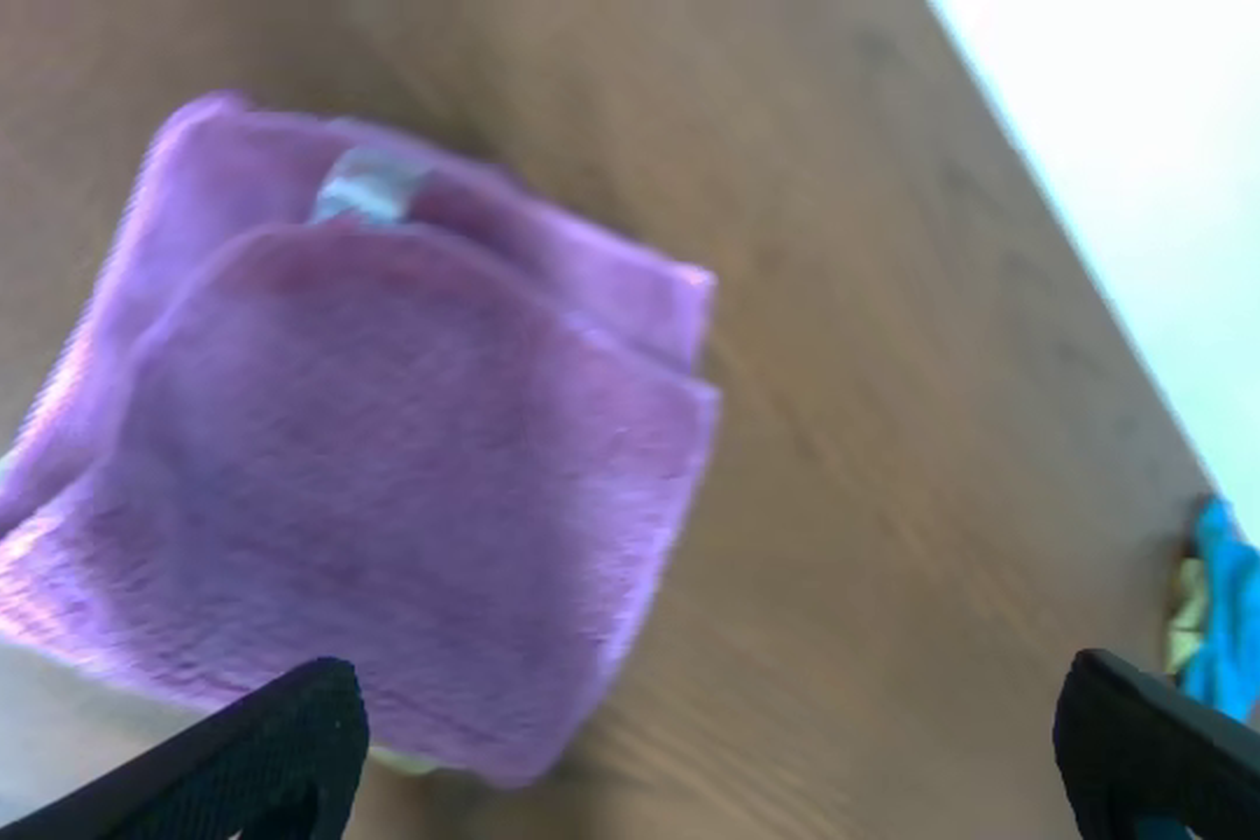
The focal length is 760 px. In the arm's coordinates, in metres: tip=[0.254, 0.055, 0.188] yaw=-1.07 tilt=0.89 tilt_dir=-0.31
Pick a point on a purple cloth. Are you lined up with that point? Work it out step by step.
Purple cloth: pixel (388, 514)
Where the gripper would land if lowered straight down: (338, 588)
Gap right in the image ~ 0.011 m
Gap up in the image ~ 0.020 m
Image right, in the arm's axes = (cos(yaw), sin(yaw)) = (cos(-1.07), sin(-1.07)) = (0.480, -0.877)
Image up, in the arm's axes = (-sin(yaw), cos(yaw)) = (0.877, 0.480)
Move = gap right * image right + gap up * image up = 0.011 * (0.480, -0.877) + 0.020 * (0.877, 0.480) = (0.023, 0.000) m
New position = tip + move = (0.254, 0.055) + (0.023, 0.000) = (0.277, 0.055) m
Length of the move = sqrt(0.023**2 + 0.000**2) = 0.023 m
Lined up (within 0.02 m)? 0.023 >= 0.02, so no
